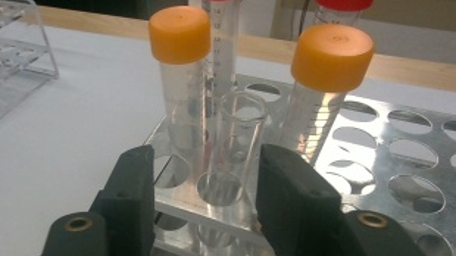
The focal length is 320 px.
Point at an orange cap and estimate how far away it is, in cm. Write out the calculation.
Pixel: (178, 24)
Edge pixels: (150, 35), (209, 35)
Span in the image = 209 - 150 = 59 px
Actual span ≈ 1.9 cm
Depth = focal length × actual span / span in the image = 320 × 1.9 / 59 = 10.3 cm
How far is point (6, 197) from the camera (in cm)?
22.1
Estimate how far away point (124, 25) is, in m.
0.463
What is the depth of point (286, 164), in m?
0.088
